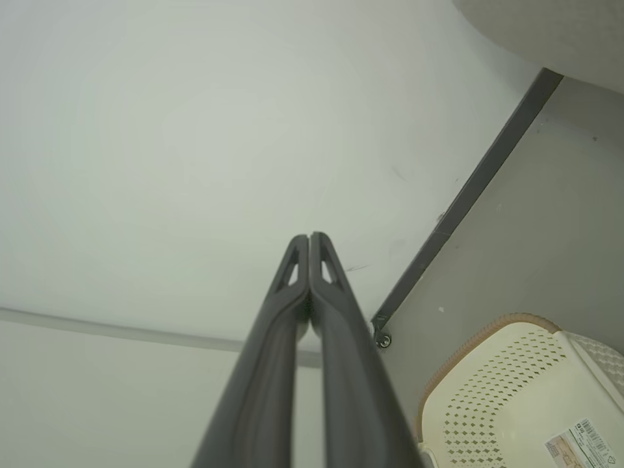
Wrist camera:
Would you say the point at 602,220 sits under 20 cm away from the camera?
A) No B) Yes
A)

From the camera's point of view, how much farther is the point at 399,378 than the point at 30,221?
A) 21.4 cm B) 10.7 cm C) 2.7 cm D) 5.4 cm
A)

If you measured from the camera, would the point at 180,61 or the point at 612,358 be closer?
A) the point at 180,61 B) the point at 612,358
B)

